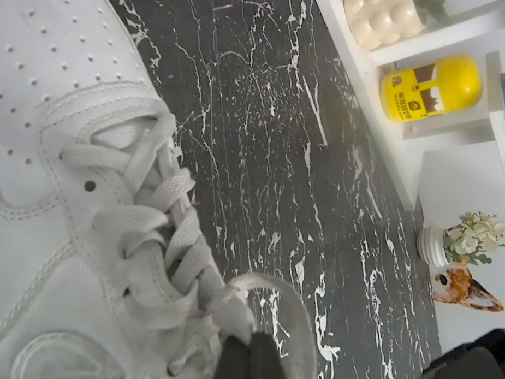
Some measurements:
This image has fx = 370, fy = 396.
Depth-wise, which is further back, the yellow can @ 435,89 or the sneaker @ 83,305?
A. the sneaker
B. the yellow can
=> B
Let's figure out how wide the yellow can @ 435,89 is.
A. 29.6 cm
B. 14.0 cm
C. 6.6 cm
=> C
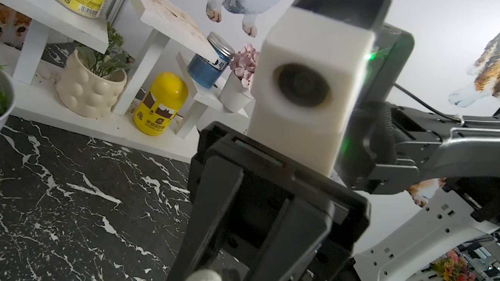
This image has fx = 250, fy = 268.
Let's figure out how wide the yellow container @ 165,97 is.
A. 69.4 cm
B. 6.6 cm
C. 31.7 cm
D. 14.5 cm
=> B
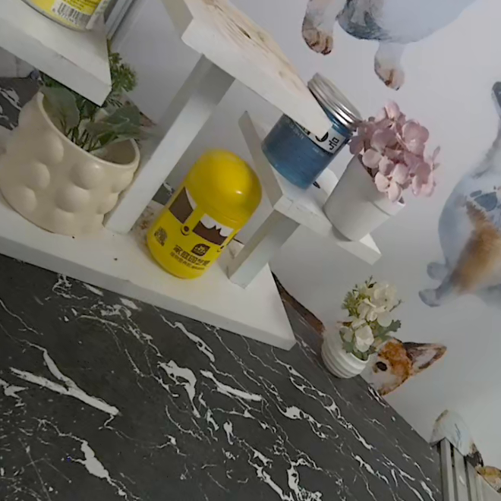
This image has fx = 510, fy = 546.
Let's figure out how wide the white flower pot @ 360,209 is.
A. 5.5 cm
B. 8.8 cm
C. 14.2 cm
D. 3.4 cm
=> A
